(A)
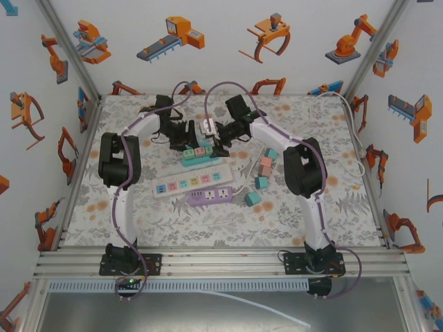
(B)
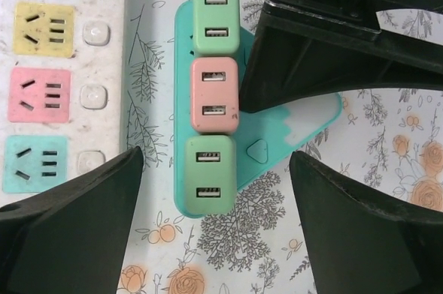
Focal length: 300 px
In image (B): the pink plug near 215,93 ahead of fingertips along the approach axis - 0.028 meters.
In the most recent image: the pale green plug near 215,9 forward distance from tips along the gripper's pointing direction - 0.067 meters.
